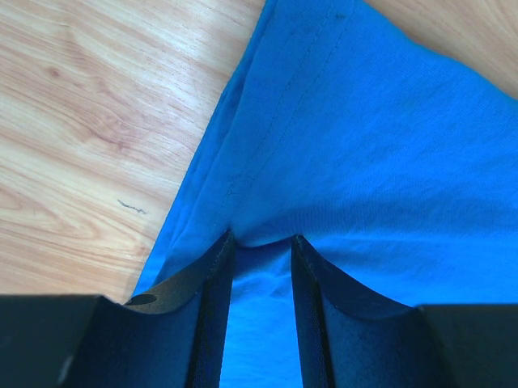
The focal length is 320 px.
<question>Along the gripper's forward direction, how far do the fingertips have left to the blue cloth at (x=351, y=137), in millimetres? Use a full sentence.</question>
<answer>The forward distance from the fingertips along the approach axis to the blue cloth at (x=351, y=137) is 18 mm.</answer>
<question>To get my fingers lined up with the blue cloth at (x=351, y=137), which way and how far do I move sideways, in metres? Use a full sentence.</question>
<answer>Centering the tool tip on the blue cloth at (x=351, y=137) calls for a sideways translation of 0.036 m to the right.</answer>
